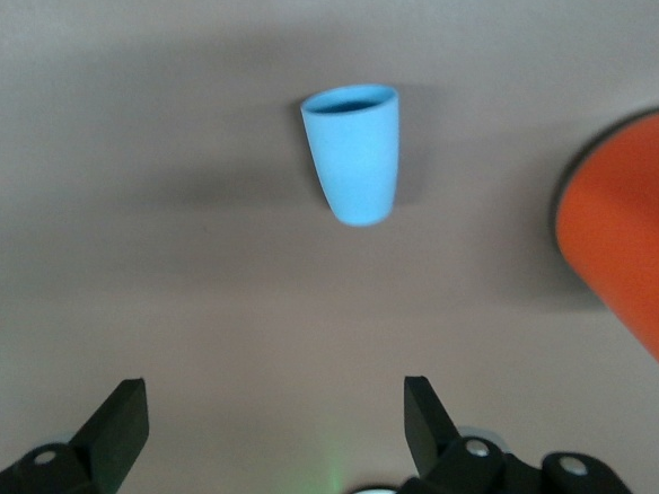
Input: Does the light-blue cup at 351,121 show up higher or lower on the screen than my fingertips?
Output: The light-blue cup at 351,121 is higher in the image.
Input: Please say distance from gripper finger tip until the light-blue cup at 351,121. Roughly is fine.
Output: The fingertips are 8 in from the light-blue cup at 351,121.
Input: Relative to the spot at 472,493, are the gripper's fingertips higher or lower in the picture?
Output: In the picture, the gripper's fingertips appear higher than the spot at 472,493.
